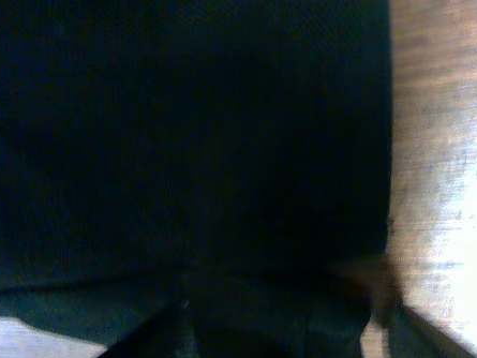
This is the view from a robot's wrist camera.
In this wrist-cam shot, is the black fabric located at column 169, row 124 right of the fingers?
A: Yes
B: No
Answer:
B
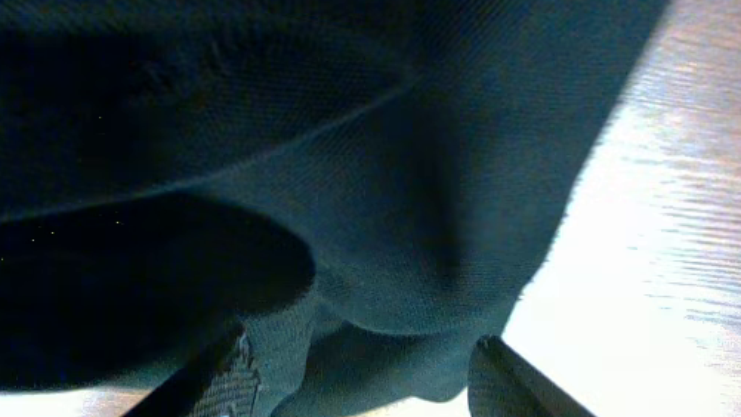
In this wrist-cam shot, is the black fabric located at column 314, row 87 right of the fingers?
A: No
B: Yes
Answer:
A
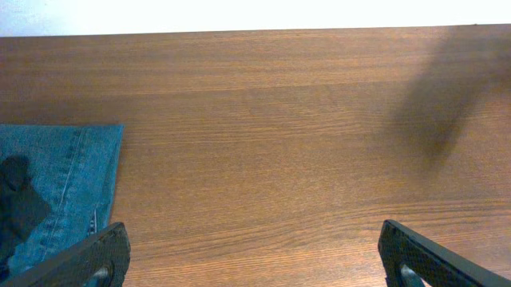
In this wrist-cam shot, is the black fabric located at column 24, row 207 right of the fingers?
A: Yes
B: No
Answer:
B
